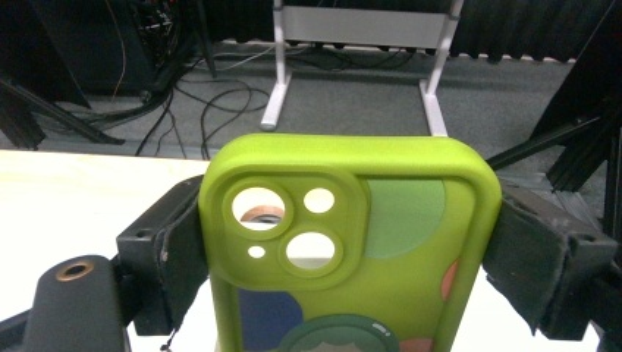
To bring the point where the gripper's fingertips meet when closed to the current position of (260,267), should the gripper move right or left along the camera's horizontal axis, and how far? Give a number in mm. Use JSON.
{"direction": "left", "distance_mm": 22}

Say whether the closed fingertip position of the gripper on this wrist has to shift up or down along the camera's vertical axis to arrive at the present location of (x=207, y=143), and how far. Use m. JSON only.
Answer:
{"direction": "up", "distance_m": 0.149}

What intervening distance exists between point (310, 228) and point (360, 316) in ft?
0.11

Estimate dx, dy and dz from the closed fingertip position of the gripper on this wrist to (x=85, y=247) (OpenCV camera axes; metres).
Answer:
(-0.199, 0.052, 0.155)

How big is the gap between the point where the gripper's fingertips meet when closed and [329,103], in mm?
1531

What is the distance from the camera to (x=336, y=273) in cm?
8.5

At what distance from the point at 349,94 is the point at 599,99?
982mm

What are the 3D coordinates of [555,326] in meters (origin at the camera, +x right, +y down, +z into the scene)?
(0.054, 0.033, 0.069)

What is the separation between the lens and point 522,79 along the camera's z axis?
1801 millimetres

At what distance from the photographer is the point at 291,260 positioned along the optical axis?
8.4 centimetres

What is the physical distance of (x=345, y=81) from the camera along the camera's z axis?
1.74 m

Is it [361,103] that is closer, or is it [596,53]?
[596,53]

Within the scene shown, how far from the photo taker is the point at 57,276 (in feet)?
0.20

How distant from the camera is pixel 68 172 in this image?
1.169 ft

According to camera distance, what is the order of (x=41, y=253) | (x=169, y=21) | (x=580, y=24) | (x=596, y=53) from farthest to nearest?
(x=580, y=24) > (x=169, y=21) > (x=596, y=53) > (x=41, y=253)

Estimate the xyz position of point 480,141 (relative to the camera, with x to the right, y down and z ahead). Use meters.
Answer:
(0.761, -0.153, 1.414)

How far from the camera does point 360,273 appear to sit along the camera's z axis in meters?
0.09

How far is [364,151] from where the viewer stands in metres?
0.08

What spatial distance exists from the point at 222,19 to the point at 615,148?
6.412ft

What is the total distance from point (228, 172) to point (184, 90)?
5.725ft

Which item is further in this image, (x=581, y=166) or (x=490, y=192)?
(x=581, y=166)

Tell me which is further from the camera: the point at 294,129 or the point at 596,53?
the point at 294,129

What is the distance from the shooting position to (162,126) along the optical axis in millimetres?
1429

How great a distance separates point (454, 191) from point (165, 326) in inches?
2.93

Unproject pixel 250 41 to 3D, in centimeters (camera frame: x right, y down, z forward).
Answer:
(-38.1, -85.5, 202.6)

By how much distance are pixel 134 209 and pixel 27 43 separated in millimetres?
1238

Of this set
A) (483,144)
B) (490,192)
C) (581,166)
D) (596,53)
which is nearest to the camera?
(490,192)
